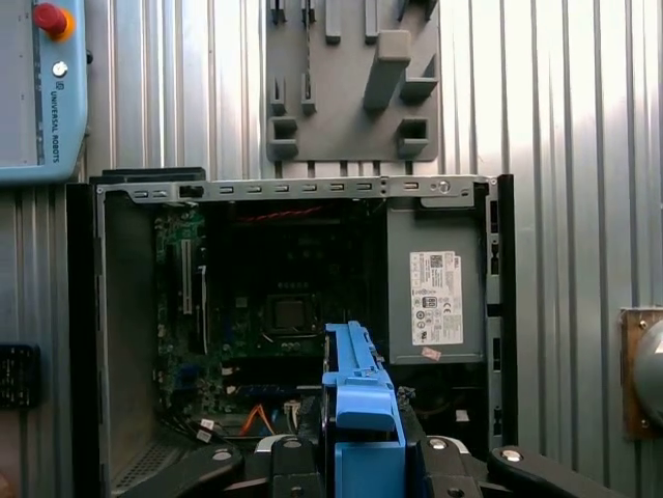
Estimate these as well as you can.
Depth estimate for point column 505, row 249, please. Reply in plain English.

Maybe 33.0 centimetres.

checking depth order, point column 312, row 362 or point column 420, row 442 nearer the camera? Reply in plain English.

Point column 420, row 442, I think.

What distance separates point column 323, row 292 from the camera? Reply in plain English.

About 48.0 centimetres.

